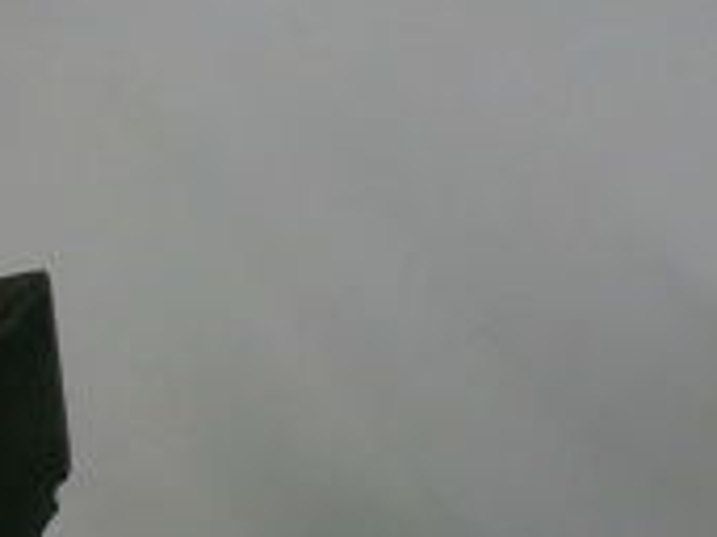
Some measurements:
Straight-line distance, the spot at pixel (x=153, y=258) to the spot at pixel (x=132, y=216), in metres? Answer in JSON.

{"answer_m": 0.012}

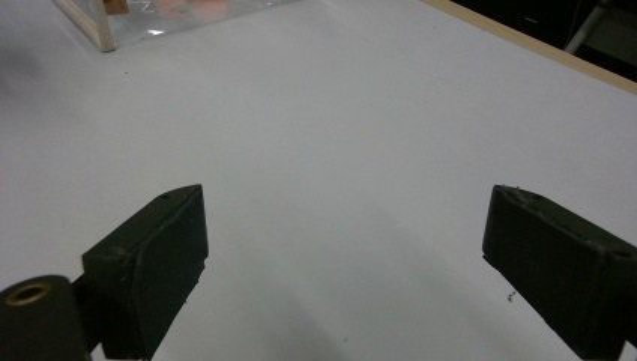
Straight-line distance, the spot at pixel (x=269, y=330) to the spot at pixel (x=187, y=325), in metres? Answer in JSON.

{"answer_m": 0.036}

